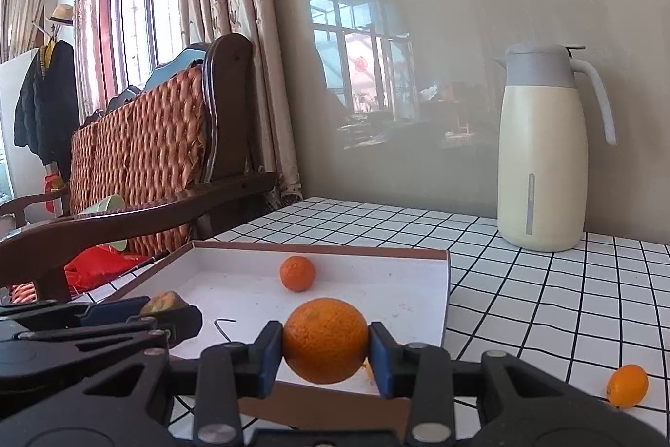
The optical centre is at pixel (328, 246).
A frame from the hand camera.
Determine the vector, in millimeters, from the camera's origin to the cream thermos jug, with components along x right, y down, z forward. [267, -79, 390]
